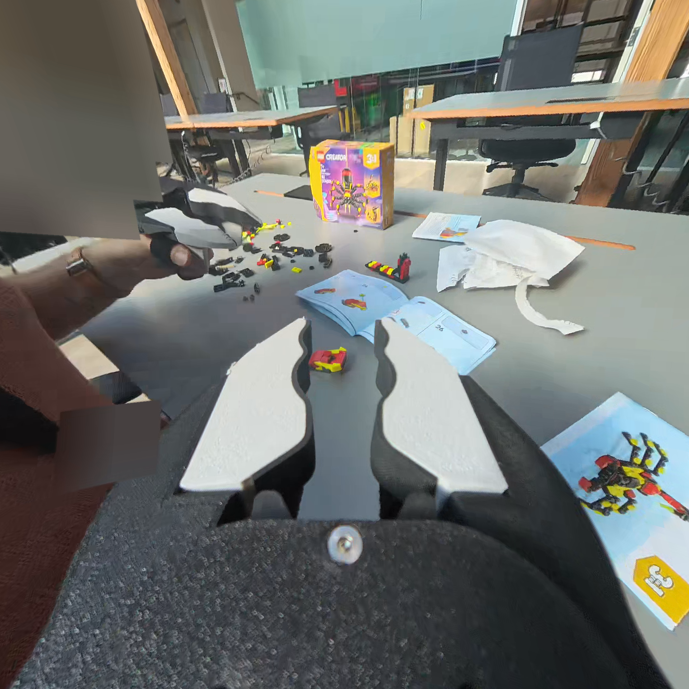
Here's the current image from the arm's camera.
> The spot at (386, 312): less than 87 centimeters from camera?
Yes
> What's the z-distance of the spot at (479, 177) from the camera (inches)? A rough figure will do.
121
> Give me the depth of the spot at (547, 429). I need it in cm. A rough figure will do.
25
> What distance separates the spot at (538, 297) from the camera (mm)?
380
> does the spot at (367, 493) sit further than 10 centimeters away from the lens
Yes
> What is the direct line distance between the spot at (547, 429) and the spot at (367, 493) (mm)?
164
